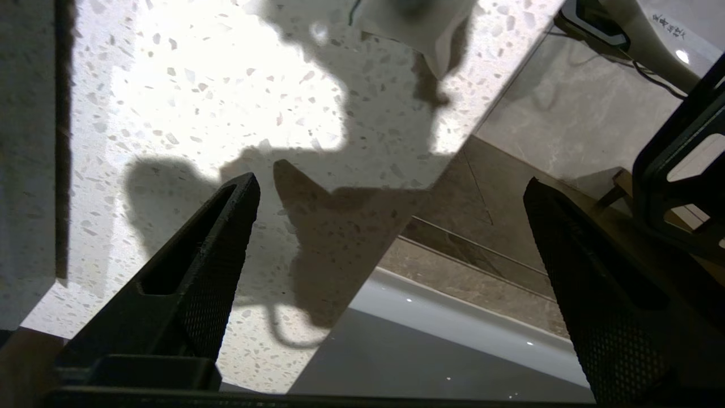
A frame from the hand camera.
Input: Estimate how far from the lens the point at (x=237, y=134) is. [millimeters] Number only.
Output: 140
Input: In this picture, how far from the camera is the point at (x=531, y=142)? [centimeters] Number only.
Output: 105.4
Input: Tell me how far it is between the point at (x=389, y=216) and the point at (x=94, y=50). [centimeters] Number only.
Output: 12.3
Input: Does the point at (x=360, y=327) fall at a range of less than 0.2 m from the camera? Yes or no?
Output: No.
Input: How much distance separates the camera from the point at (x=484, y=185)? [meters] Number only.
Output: 0.793
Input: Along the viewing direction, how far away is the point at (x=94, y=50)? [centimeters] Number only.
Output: 12.6
